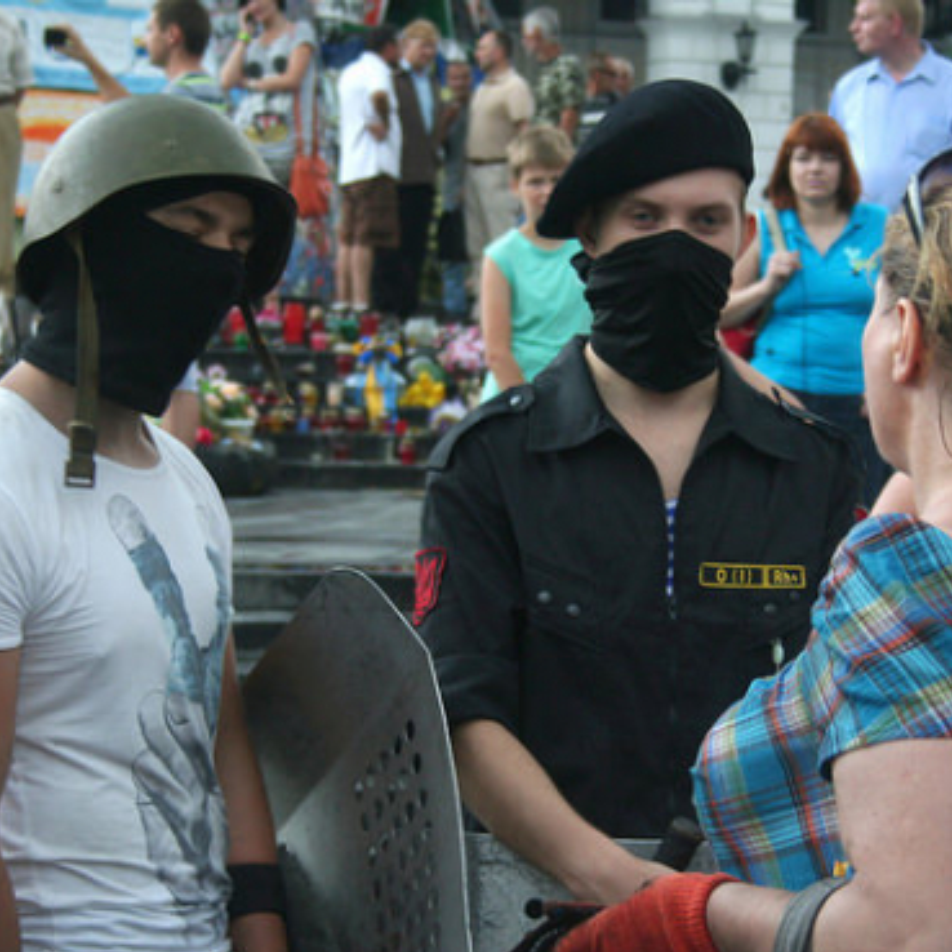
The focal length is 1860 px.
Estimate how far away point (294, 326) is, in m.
13.781
